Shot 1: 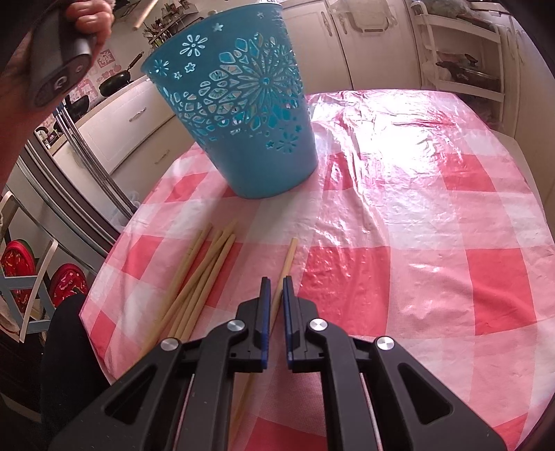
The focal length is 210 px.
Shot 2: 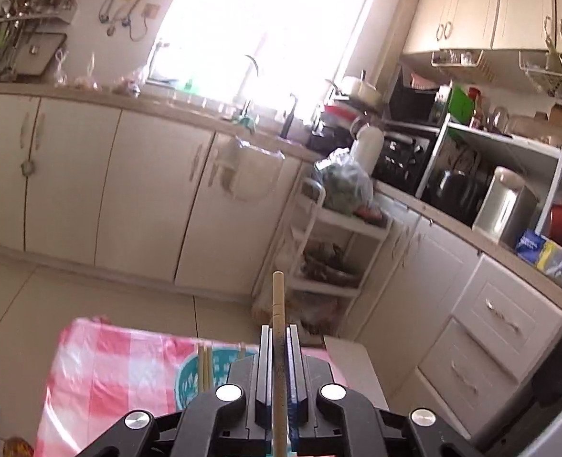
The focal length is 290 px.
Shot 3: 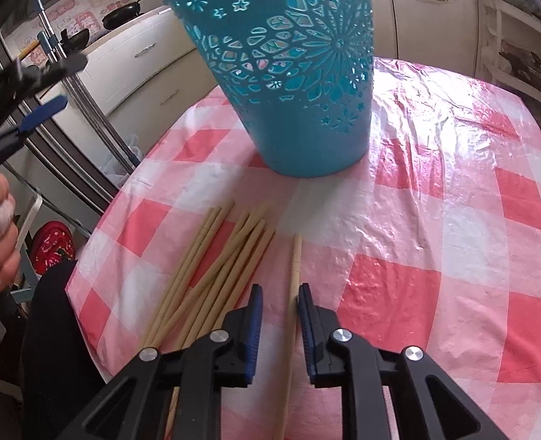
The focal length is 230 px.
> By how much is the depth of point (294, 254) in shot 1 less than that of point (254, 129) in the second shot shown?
37 inches
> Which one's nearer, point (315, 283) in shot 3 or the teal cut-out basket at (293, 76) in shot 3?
the teal cut-out basket at (293, 76) in shot 3
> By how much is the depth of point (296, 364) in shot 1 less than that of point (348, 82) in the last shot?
2 inches
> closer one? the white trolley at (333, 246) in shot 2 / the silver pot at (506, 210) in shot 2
the silver pot
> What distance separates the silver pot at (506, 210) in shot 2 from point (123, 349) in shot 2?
around 49 inches
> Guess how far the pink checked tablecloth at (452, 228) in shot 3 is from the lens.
around 5 inches
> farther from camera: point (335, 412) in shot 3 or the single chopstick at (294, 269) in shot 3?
the single chopstick at (294, 269) in shot 3
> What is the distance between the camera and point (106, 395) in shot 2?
around 11 inches
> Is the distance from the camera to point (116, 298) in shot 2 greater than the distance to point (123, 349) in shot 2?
yep
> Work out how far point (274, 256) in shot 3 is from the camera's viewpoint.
around 6 inches
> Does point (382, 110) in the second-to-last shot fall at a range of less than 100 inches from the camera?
yep
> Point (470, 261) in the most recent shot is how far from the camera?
around 4 inches
